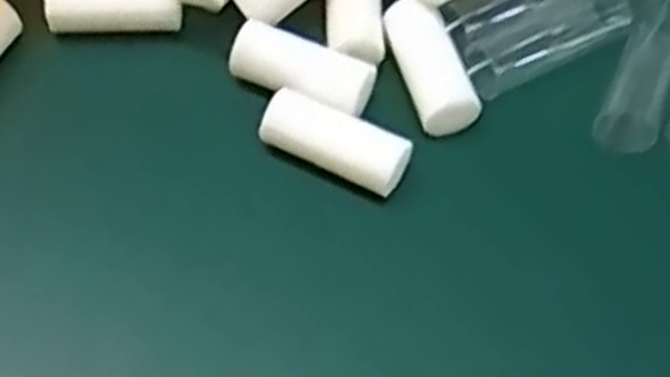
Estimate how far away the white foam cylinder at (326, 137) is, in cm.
33.4
